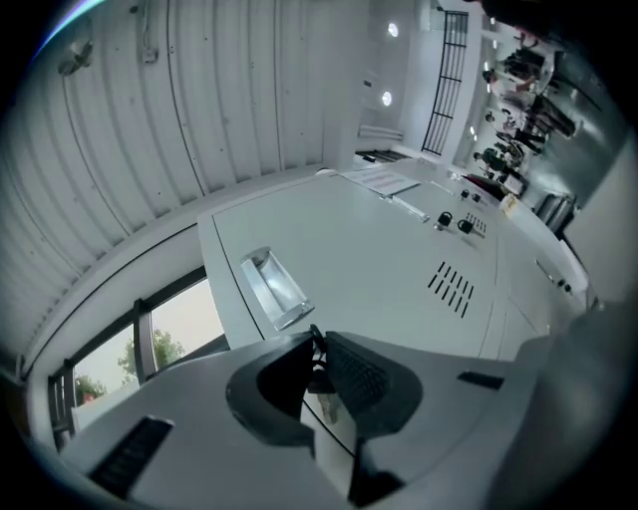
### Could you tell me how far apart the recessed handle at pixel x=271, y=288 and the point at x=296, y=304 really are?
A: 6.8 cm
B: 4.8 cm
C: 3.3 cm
C: 3.3 cm

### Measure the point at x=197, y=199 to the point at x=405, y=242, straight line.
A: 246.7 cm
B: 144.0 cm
B: 144.0 cm

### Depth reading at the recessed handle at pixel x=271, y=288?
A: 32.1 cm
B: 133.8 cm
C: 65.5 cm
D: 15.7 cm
D: 15.7 cm

